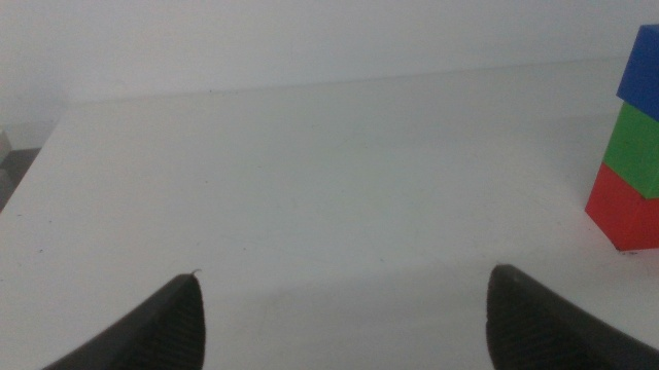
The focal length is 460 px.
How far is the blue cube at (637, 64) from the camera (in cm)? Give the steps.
Actual size ≈ 4.8 cm
Opposite edges: (637, 33), (637, 108)
Size in the image = 108 - 33 = 75 px
Depth = focal length · actual size / size in the image = 460 · 4.8 / 75 = 29.4 cm
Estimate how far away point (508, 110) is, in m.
0.533
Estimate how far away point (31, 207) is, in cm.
40.0
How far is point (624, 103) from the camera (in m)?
0.320
